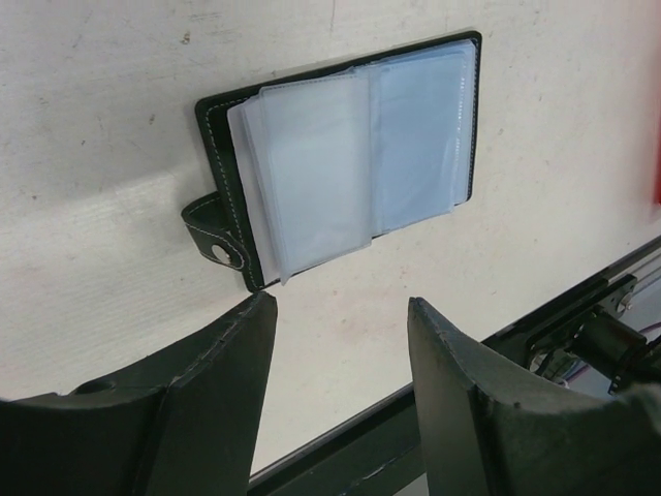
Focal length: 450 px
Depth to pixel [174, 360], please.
Maybe 3.5 inches.

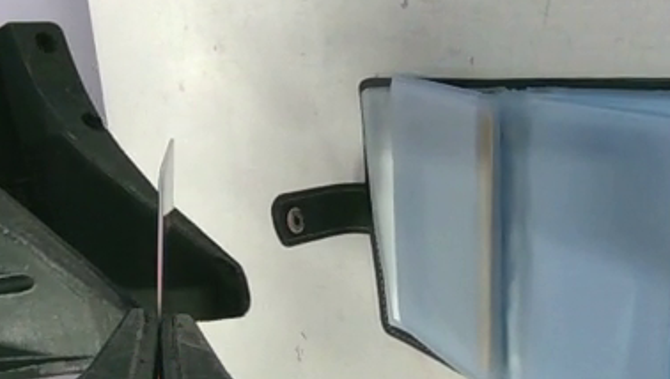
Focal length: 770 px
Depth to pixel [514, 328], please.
Maybe 9.8 inches.

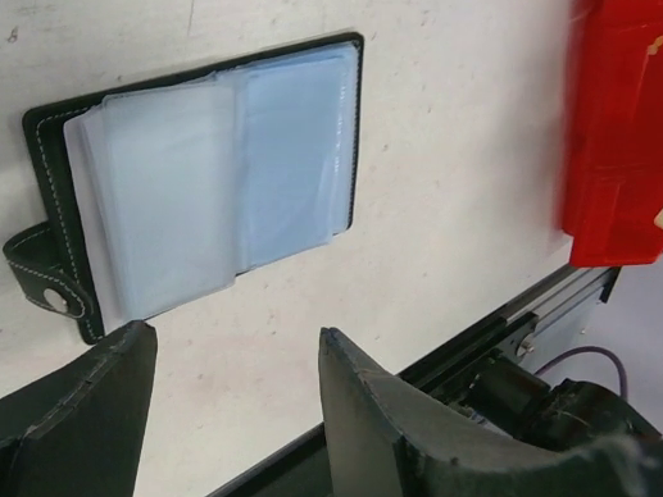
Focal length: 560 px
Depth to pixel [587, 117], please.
Maybe 17.7 inches.

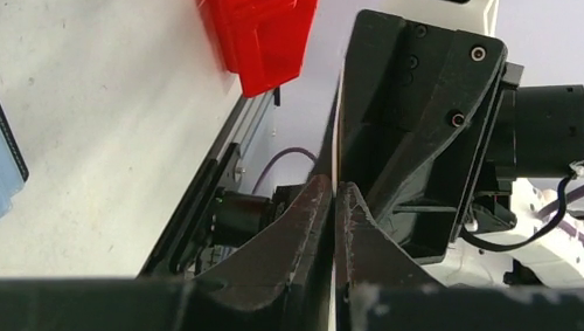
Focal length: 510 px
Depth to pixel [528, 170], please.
Maybe 11.1 inches.

